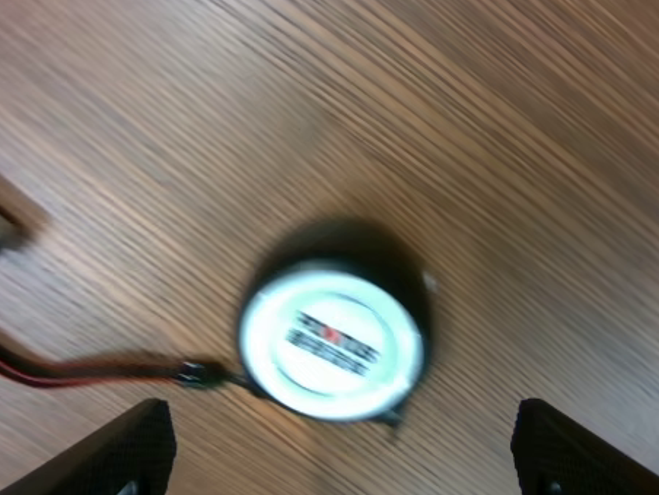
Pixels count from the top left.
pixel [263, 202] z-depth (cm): 15.0
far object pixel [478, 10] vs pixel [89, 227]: pixel [89, 227]
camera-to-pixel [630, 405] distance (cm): 15.7
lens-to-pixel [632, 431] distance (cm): 15.9
